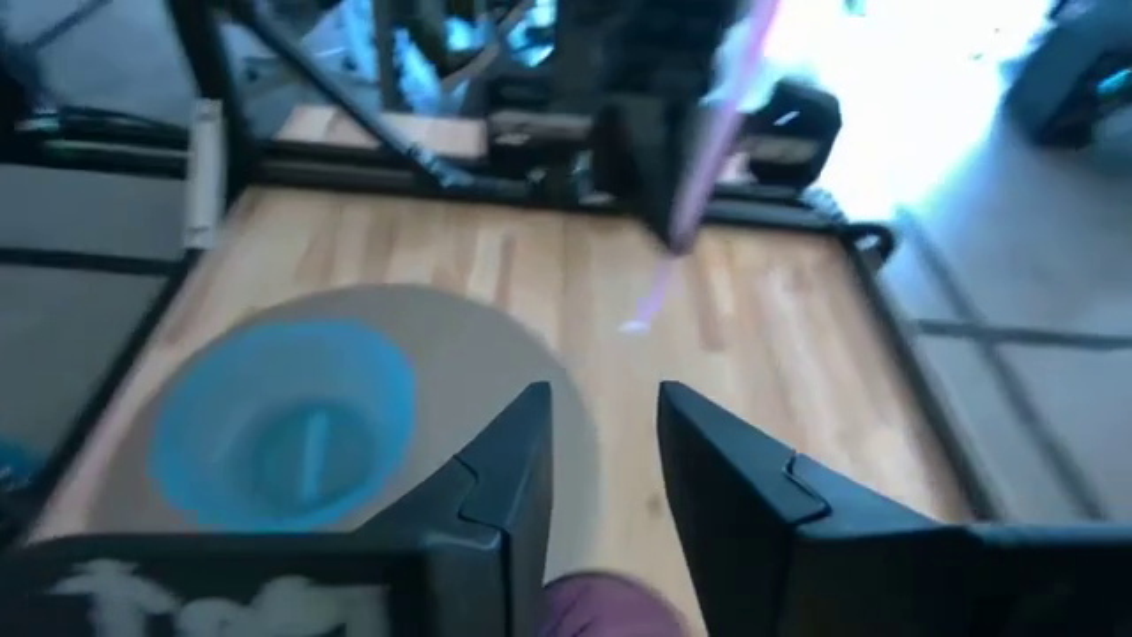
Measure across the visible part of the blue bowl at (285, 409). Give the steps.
Physical size ≈ 16.8 cm
Edges: (156, 426), (411, 426)
Size in the image = 411 − 156 = 255 px
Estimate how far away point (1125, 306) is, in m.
2.046
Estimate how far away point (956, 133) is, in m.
2.809
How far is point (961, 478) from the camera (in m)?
0.504
